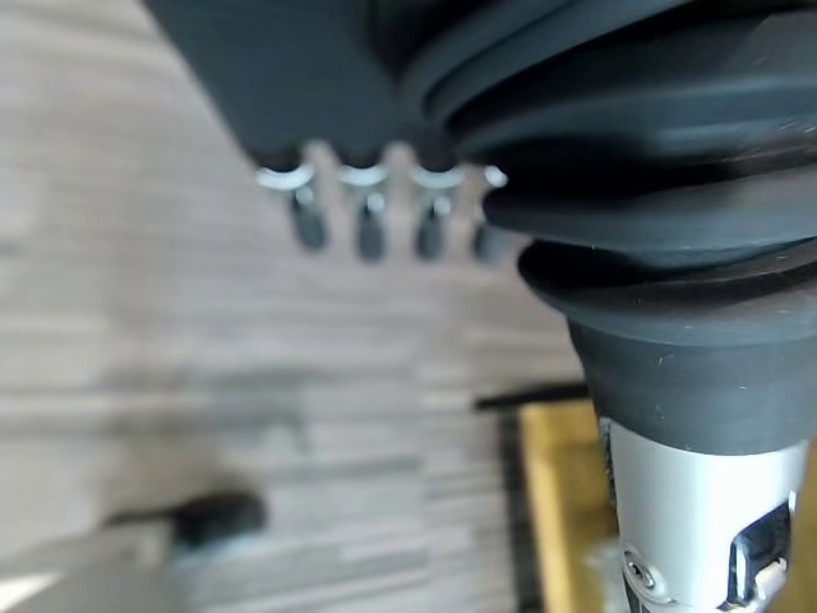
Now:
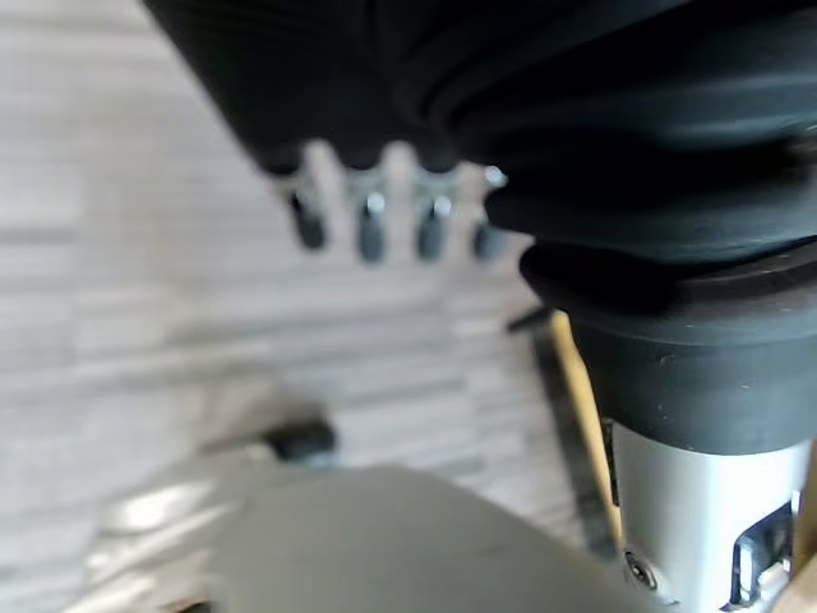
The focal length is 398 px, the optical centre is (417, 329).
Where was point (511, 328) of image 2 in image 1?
[479, 406]
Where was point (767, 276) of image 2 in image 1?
on the gripper
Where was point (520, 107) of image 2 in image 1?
on the gripper
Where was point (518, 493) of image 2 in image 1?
[458, 596]
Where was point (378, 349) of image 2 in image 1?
[332, 416]
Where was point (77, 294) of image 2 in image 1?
[8, 319]
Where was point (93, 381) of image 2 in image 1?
[6, 420]
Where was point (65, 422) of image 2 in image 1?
out of view
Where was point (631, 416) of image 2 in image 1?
on the gripper
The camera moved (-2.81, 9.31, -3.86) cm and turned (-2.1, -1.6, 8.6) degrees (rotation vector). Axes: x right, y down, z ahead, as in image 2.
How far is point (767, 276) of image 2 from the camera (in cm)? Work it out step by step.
Same point in image 1: it moves with the camera, so can't triangulate
Depth by eye ~ 6.5 cm
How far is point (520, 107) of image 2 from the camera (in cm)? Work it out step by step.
Same point in image 1: it moves with the camera, so can't triangulate
Depth by eye ~ 6.6 cm
